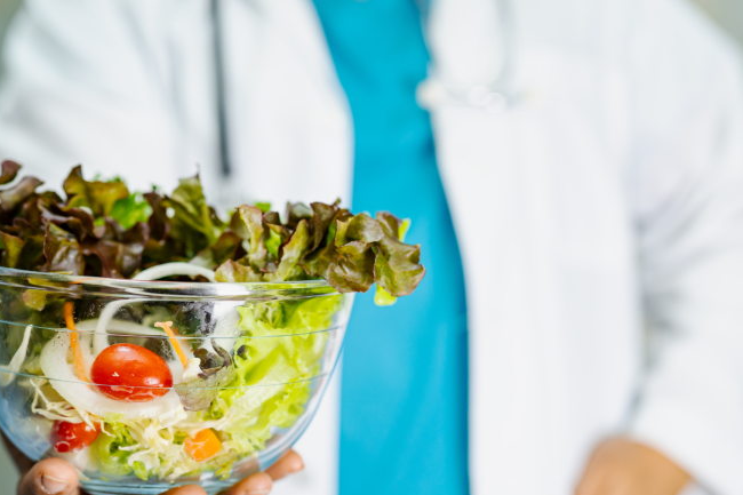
Input: Distance, the cherry tomato at pixel (130, 373) to the shredded carrot at pixel (74, 342), in cm?
Output: 2.8
Input: How much is the width of the cherry tomato at pixel (130, 373), in cm?
Output: 2.0
Input: How long is the cherry tomato at pixel (130, 373) please, in cm?
Output: 2.9
Input: What depth would a depth sensor at the camera report for the cherry tomato at pixel (130, 373), in cm?
Output: 30.8
